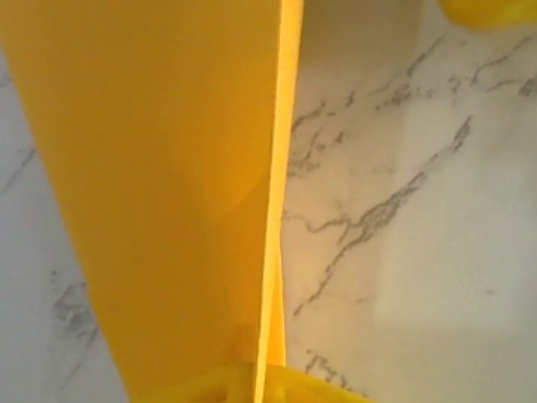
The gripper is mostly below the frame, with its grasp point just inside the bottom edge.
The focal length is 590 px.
Query: What's the fingertip-to-target distance if the target is the paper at pixel column 148, row 24, in cm? A rough figure will do. Number only.
Result: 8
